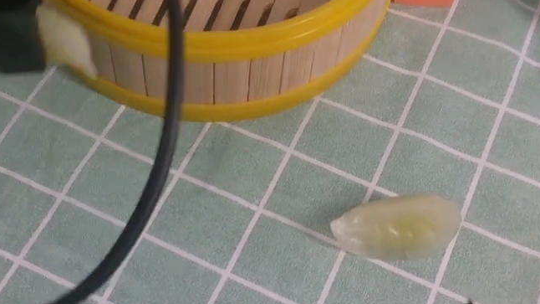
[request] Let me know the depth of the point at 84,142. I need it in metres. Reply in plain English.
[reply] Around 0.414 meters.
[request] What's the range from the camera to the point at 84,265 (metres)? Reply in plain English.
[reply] It's 0.376 meters away.
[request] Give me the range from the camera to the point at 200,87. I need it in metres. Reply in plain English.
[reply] That's 0.399 meters.
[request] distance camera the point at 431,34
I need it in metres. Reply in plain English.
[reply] It's about 0.468 meters away.
